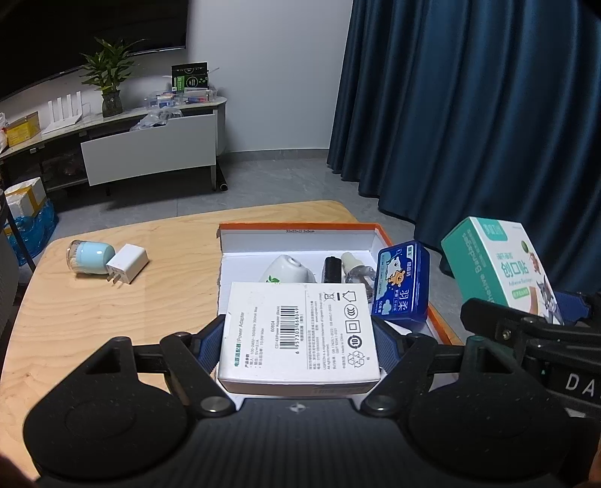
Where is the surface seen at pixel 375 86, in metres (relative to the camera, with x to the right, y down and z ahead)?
(0.394, -0.897, 1.221)

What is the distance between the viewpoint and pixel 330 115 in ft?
5.431

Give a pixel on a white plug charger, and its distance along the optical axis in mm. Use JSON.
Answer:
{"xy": [128, 265], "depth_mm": 313}

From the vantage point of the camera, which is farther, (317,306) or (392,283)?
(392,283)

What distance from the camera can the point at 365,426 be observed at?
0.169 ft

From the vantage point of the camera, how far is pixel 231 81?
1311 millimetres

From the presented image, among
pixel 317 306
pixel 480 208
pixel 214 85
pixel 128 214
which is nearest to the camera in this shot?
pixel 317 306

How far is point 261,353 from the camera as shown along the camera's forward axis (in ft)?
0.404

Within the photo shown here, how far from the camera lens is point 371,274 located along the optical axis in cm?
34.0

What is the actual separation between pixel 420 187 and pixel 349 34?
3.155 feet

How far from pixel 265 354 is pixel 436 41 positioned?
49.56 inches

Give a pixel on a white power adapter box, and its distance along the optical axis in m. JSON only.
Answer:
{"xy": [301, 330], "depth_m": 0.132}

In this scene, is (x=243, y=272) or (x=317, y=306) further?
(x=243, y=272)

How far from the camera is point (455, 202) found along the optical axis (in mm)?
977

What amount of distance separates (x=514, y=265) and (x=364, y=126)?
4.766ft

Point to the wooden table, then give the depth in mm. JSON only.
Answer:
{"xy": [113, 308], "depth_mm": 287}

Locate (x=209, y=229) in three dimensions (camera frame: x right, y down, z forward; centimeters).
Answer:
(-14.2, -4.9, 42.9)

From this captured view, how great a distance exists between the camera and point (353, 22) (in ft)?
3.601

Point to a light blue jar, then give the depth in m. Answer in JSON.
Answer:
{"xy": [90, 257], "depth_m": 0.299}

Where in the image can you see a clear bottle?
[357,268]

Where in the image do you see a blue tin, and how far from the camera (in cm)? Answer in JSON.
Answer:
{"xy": [404, 287], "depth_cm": 28.0}

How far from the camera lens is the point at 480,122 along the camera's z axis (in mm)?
767

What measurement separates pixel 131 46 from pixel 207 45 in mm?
416
